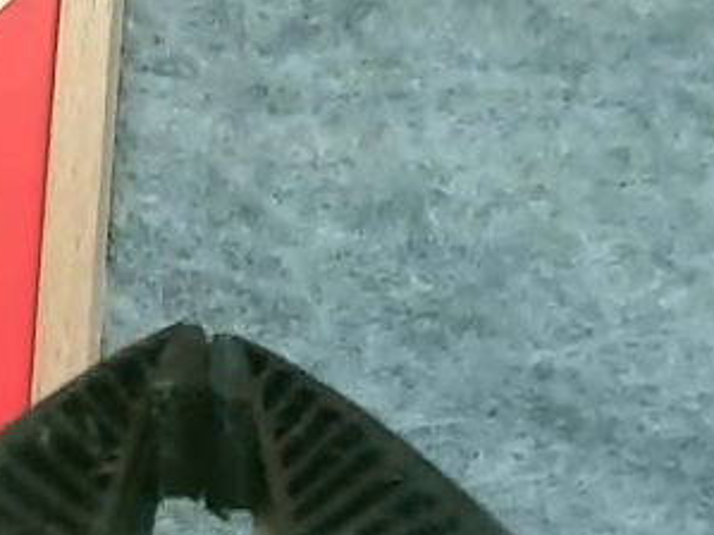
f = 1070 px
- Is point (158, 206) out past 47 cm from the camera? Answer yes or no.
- no
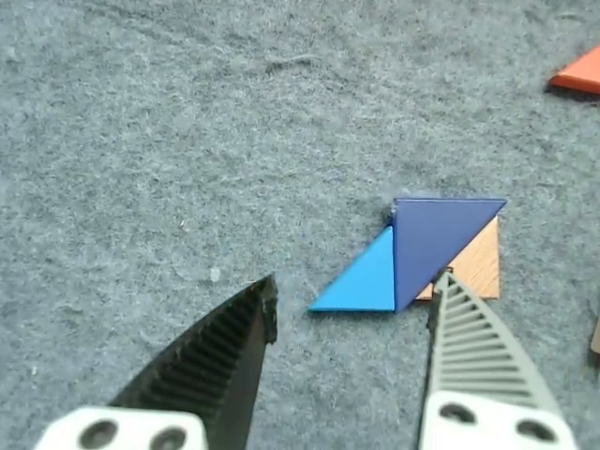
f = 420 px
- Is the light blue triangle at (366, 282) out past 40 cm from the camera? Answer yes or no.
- no
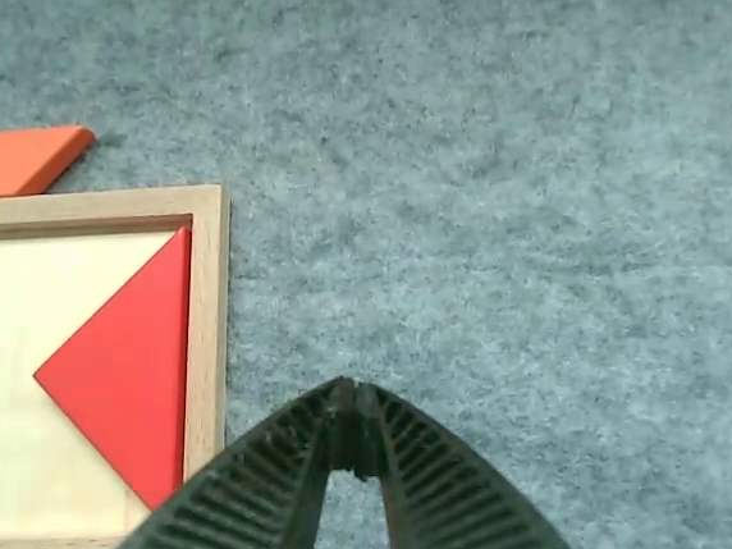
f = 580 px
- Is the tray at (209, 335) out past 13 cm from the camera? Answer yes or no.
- yes
